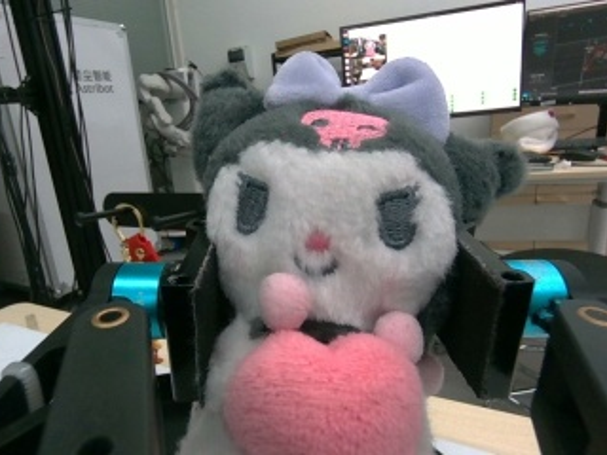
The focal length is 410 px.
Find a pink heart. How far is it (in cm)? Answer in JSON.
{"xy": [325, 399], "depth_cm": 5.1}
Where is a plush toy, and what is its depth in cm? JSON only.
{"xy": [346, 184], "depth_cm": 6.5}
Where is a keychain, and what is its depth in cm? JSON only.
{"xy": [139, 251], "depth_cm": 28.6}
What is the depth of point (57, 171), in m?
1.264
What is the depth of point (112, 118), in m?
2.135
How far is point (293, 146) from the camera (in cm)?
7.0
